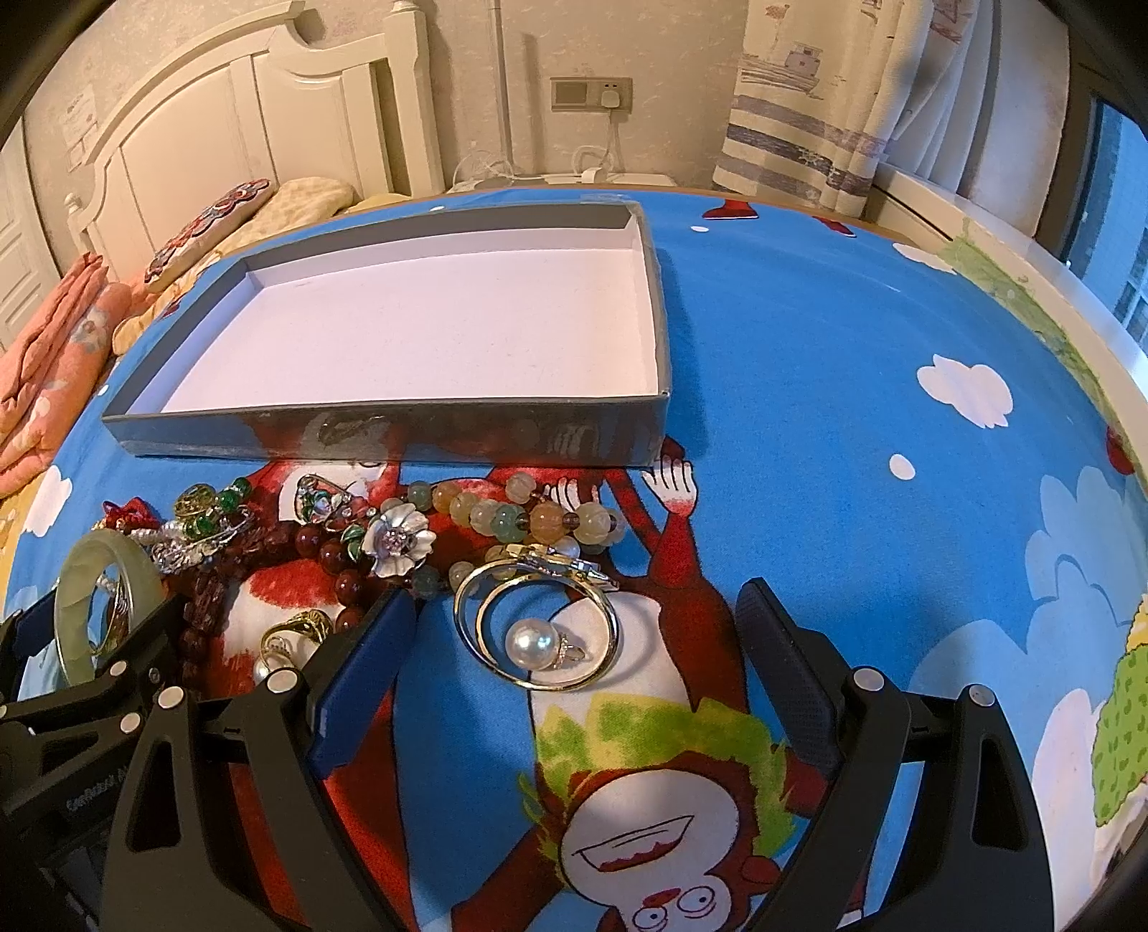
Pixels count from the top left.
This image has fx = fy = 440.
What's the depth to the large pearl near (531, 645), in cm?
Around 10.2 cm.
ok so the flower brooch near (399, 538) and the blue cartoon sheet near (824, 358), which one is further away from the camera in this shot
The blue cartoon sheet is more distant.
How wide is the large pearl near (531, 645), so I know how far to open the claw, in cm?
Something like 1.3 cm.
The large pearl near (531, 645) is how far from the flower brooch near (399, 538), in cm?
About 4.3 cm.
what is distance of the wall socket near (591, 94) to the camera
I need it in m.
Around 0.696 m.
